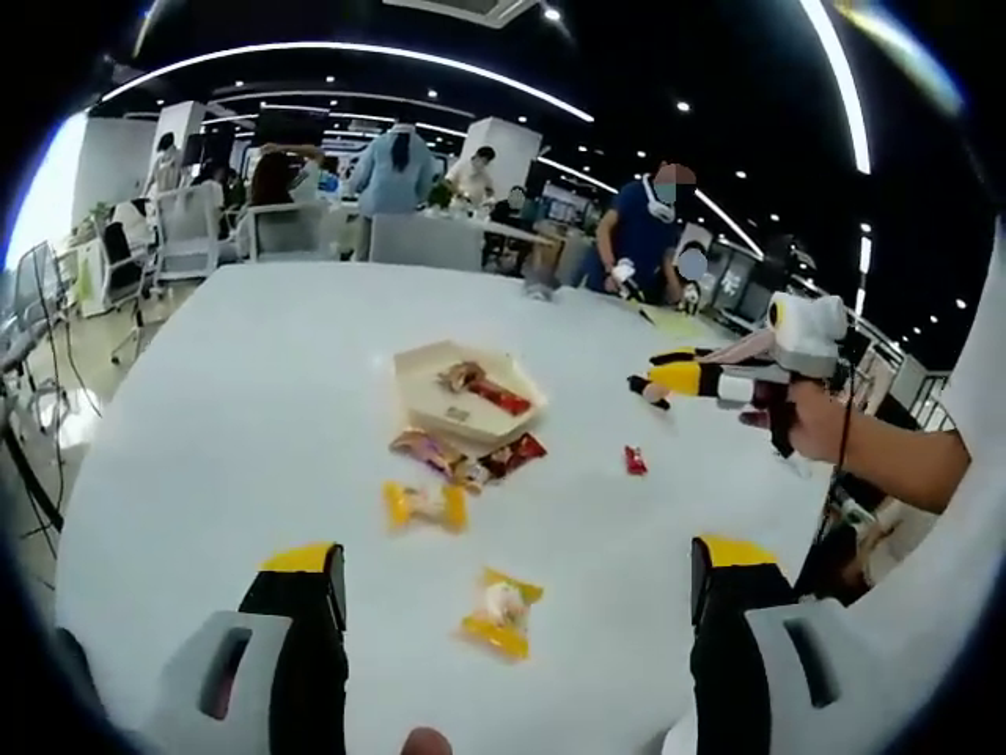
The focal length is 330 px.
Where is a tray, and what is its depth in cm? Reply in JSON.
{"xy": [473, 428], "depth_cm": 35.8}
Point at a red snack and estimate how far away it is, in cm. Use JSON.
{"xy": [514, 455], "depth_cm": 37.0}
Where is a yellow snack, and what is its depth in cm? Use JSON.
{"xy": [406, 502], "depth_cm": 26.5}
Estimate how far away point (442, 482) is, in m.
0.323
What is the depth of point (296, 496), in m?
0.249
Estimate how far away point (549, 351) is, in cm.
68.0
